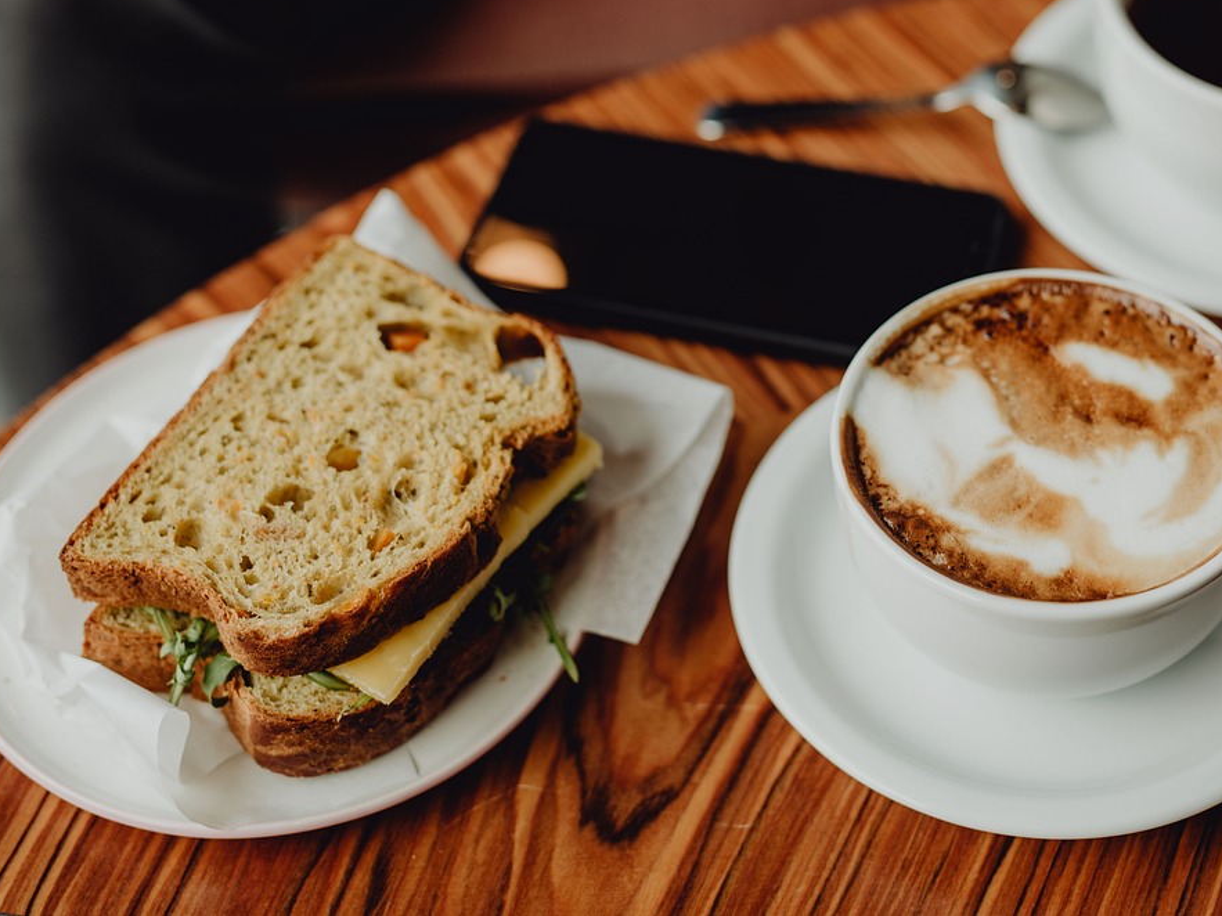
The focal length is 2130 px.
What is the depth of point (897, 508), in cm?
48.4
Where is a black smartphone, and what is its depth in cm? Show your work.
Location: (723, 242)
Opposite edges: (479, 227), (1005, 259)
Size in pixels = √((1005 - 479)² + (259 - 227)²) = 527 px
True size ≈ 15.2 cm
Depth = focal length × true size / size in pixels = 2130 × 15.2 / 527 = 61.4 cm
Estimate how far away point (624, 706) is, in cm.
52.6
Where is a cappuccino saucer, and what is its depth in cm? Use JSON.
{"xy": [986, 724], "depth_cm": 50.0}
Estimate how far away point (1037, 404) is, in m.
0.502
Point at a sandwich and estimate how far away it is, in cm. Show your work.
Location: (341, 514)
Opposite edges: (154, 689), (537, 323)
Size in pixels = √((537 - 154)² + (689 - 323)²) = 530 px
True size ≈ 13.0 cm
Depth = focal length × true size / size in pixels = 2130 × 13.0 / 530 = 52.2 cm
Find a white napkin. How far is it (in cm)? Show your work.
Location: (195, 734)
Opposite edges: (8, 691), (721, 453)
Size in pixels = √((721 - 8)² + (691 - 453)²) = 752 px
True size ≈ 18.7 cm
Depth = focal length × true size / size in pixels = 2130 × 18.7 / 752 = 53.0 cm
